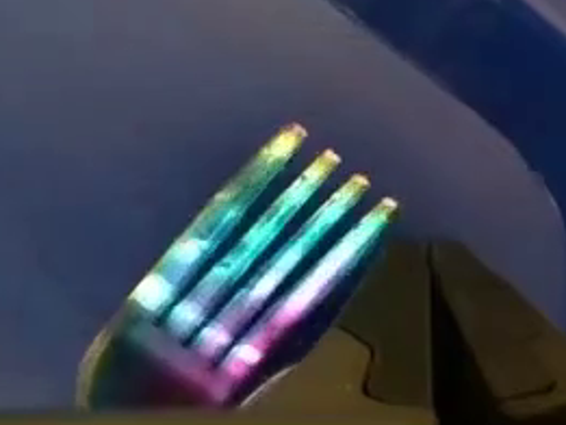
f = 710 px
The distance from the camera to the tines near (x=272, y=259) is twelve centimetres.
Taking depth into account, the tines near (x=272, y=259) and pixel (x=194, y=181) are two centimetres apart.
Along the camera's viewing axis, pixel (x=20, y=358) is thirteen centimetres out.
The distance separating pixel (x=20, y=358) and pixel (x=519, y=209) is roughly nine centimetres.
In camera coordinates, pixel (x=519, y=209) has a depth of twelve centimetres.
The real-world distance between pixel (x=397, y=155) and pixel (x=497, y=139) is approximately two centimetres.
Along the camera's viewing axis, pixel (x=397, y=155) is twelve centimetres out.
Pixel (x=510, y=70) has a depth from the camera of eleven centimetres.
